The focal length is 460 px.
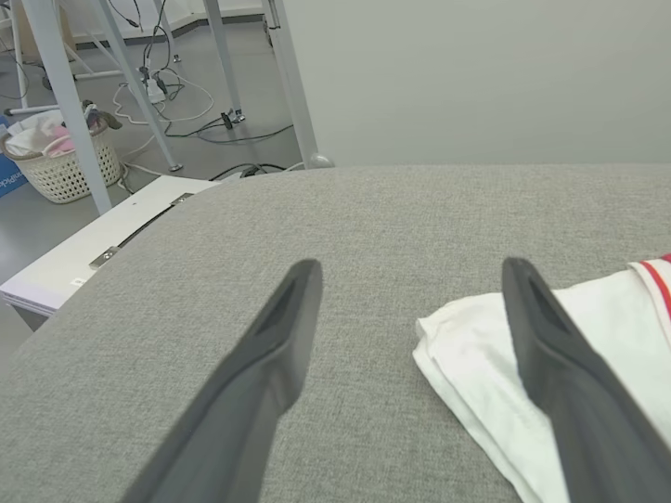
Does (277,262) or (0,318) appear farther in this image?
(0,318)

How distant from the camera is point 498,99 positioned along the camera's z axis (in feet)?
1.748

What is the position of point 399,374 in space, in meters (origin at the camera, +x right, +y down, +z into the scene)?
(0.029, 0.055, 0.202)

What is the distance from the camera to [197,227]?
0.361 m

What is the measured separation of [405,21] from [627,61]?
255mm

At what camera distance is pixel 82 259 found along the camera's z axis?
28.39 inches

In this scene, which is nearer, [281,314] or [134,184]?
[281,314]

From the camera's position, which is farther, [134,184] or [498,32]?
[134,184]

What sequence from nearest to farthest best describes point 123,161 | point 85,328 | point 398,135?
point 85,328, point 398,135, point 123,161

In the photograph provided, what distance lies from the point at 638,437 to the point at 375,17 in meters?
0.559

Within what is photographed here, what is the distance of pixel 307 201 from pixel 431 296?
152 millimetres

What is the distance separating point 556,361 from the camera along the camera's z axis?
7.3cm

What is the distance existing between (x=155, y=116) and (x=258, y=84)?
70.9 centimetres

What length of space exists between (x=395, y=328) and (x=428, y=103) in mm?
426

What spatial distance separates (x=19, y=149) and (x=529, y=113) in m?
1.236

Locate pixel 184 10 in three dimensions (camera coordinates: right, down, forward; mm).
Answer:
(-915, -1470, 2822)

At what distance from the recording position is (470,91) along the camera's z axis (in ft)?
1.773

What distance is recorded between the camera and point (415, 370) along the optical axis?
0.201m

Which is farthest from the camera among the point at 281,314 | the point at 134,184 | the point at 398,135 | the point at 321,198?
the point at 134,184

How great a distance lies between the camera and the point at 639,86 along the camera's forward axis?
1.518 ft

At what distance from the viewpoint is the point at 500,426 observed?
0.165m

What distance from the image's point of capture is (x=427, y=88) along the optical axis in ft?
1.830

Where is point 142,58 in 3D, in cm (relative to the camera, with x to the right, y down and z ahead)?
(-94.7, -95.9, 232.1)
